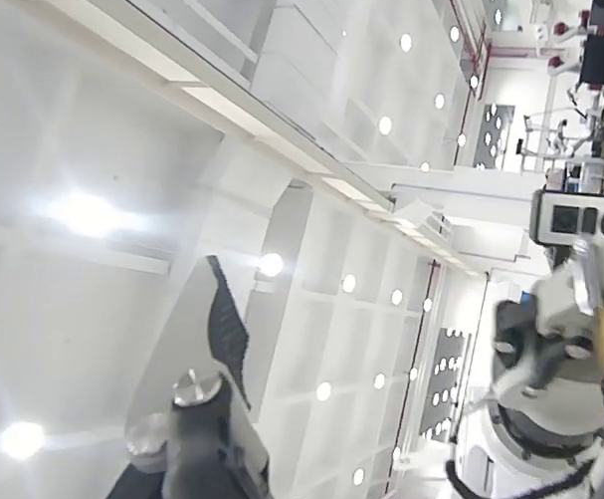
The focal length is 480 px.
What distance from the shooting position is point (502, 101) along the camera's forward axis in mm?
6084

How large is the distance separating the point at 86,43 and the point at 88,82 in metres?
0.258

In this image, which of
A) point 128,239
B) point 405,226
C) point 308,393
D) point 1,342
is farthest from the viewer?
point 405,226

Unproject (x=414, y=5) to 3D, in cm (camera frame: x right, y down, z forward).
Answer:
(146.7, -317.0, 592.2)

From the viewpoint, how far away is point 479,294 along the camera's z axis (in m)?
6.420

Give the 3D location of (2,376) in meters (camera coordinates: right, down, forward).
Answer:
(-1.925, 0.830, 3.509)

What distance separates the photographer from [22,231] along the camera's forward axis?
11.478 feet

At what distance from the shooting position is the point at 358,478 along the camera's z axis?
20.412ft

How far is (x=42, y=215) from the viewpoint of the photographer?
11.737 feet

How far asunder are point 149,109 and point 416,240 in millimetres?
3935

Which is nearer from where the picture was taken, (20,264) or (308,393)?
(20,264)

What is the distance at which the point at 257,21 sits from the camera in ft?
15.099

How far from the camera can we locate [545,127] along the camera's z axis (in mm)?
5578

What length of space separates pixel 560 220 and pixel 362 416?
630.8cm

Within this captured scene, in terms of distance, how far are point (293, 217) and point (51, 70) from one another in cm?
237.7

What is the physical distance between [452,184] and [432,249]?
1.302m

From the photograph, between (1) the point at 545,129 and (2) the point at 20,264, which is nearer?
(2) the point at 20,264

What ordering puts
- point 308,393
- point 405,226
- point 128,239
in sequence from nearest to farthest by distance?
point 128,239
point 308,393
point 405,226

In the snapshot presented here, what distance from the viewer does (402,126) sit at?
6223 millimetres

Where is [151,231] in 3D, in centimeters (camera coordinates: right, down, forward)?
(-114.8, -15.1, 413.3)

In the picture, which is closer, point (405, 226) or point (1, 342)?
point (1, 342)

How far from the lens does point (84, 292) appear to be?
149.73 inches

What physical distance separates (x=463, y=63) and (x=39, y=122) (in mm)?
5263
